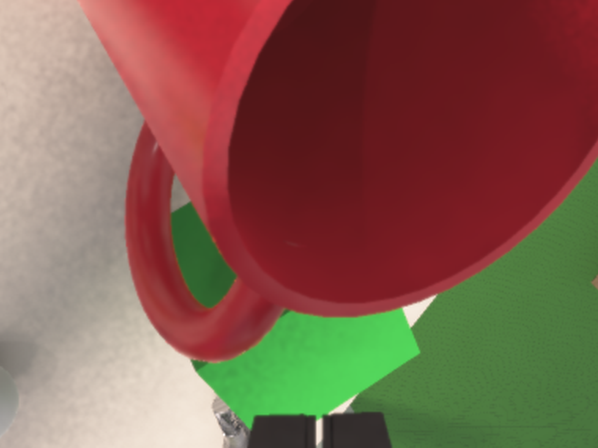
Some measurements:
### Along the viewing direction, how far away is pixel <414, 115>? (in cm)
13.9

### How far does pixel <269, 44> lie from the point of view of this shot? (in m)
0.172

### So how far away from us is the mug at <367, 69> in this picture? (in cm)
15.2

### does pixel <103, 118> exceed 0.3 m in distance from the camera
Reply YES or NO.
NO

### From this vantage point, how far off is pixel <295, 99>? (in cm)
15.6

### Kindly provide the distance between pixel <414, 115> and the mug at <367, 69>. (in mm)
20

